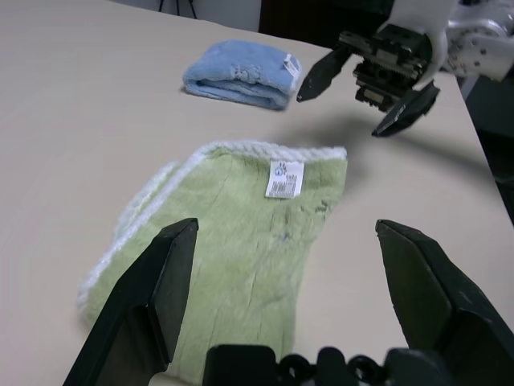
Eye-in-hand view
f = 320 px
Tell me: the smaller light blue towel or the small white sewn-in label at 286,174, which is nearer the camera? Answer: small white sewn-in label
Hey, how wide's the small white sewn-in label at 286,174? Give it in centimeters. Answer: 2.6
